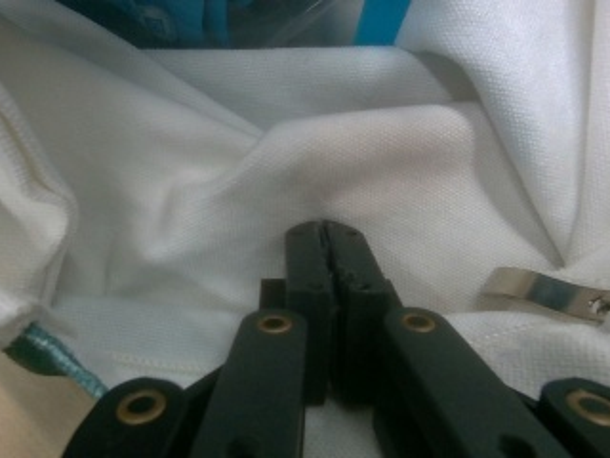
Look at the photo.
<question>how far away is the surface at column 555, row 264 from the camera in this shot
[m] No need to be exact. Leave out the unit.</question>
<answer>0.11</answer>
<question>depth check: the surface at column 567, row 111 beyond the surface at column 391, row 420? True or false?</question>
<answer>true</answer>
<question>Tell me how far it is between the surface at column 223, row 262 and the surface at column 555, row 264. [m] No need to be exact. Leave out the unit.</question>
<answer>0.09</answer>
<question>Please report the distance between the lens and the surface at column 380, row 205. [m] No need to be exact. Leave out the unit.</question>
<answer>0.11</answer>
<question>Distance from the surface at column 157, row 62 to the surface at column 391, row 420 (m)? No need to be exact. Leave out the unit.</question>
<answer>0.11</answer>
